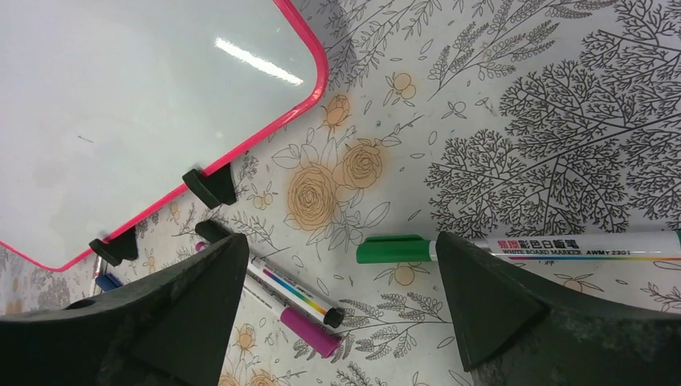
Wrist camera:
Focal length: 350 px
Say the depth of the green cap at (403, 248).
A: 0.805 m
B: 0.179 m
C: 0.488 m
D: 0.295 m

B: 0.179 m

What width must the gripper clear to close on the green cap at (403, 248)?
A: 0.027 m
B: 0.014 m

B: 0.014 m

